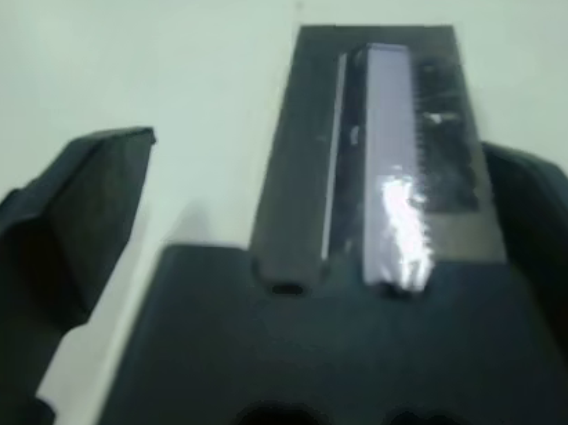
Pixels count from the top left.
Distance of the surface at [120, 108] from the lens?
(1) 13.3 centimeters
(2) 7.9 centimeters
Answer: (1)
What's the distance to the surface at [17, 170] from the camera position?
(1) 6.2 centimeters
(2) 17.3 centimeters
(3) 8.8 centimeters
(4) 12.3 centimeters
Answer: (4)
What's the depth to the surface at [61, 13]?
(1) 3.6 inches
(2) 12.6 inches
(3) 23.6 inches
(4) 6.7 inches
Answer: (4)
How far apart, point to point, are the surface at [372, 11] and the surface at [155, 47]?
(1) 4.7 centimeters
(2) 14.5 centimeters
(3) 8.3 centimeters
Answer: (3)
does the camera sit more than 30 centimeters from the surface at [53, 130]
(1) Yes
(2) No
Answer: (2)
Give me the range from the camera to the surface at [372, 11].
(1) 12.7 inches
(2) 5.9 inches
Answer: (2)
